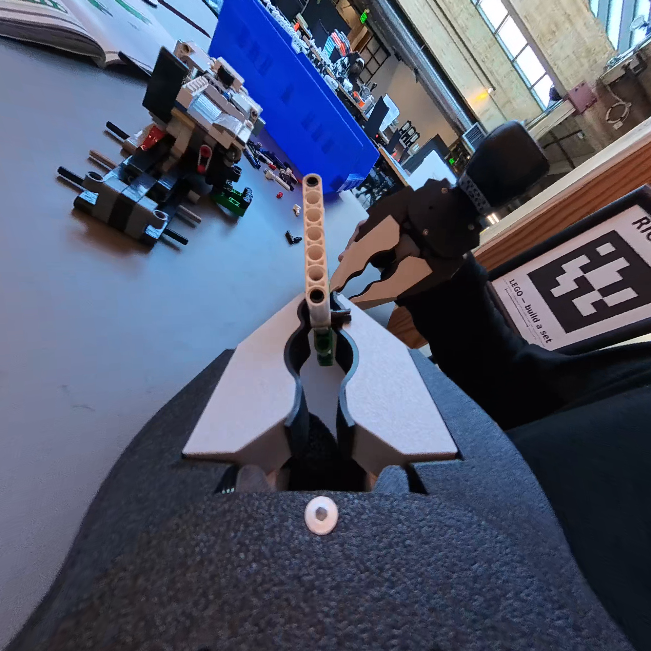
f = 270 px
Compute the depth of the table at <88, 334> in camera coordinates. Roughly 12.4 cm.
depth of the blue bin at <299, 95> Roughly 40.7 cm.
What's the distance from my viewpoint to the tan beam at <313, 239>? Roughly 10.1 cm.
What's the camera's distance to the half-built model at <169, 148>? Roughly 20.4 cm.
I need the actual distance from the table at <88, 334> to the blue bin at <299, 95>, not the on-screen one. Roughly 45.4 cm.
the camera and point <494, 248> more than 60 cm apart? Yes.
